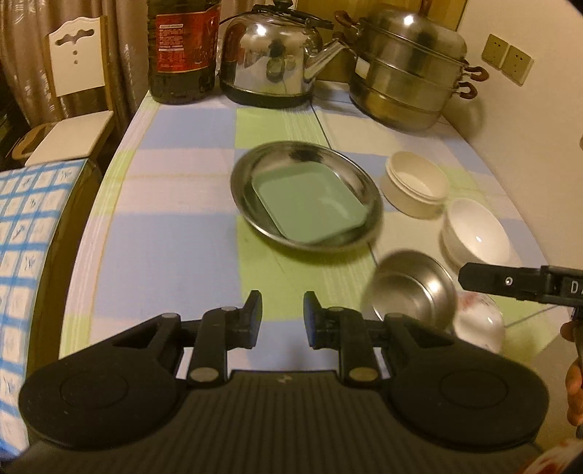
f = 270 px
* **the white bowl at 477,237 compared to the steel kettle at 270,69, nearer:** The white bowl
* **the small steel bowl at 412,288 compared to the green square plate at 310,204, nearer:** The small steel bowl
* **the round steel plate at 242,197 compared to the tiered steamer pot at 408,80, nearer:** The round steel plate
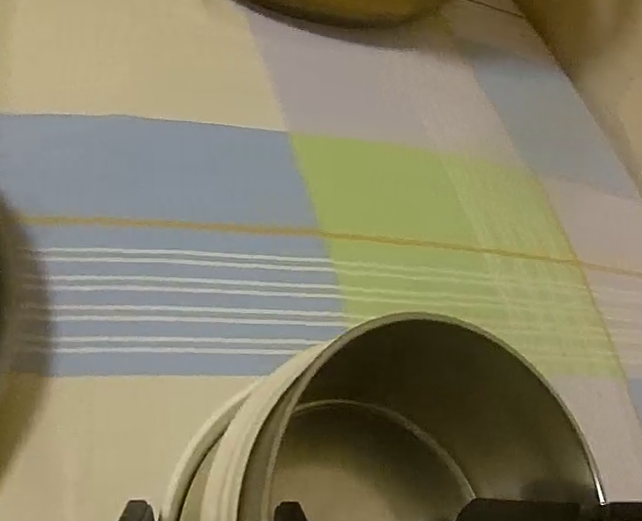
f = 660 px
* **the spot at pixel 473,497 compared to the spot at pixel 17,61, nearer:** The spot at pixel 473,497
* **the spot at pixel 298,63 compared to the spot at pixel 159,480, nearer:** The spot at pixel 159,480
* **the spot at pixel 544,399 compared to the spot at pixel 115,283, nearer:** The spot at pixel 544,399
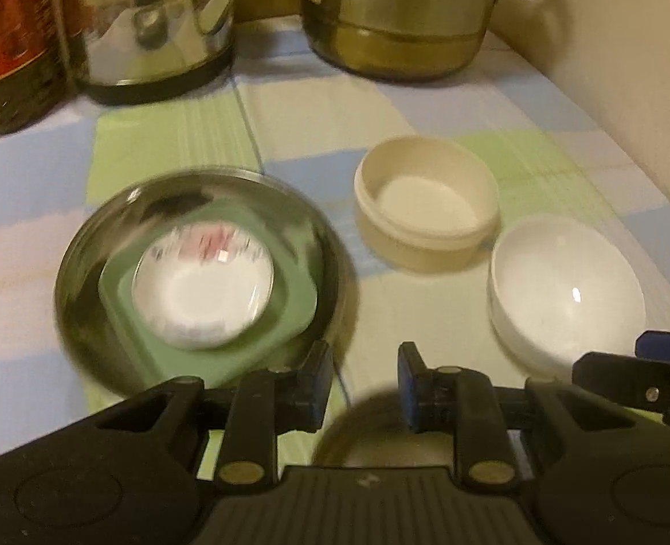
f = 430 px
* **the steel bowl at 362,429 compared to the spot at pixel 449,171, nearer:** The steel bowl at 362,429
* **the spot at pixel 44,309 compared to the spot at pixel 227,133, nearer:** The spot at pixel 44,309
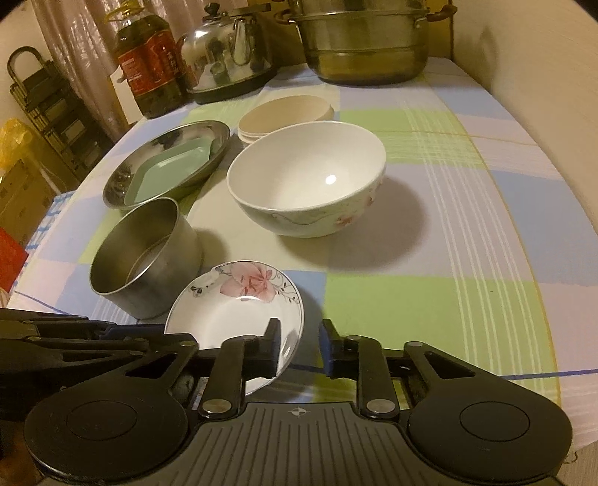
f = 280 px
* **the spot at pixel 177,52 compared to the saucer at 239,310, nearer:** The saucer at 239,310
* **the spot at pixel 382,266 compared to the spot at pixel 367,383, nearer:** The spot at pixel 367,383
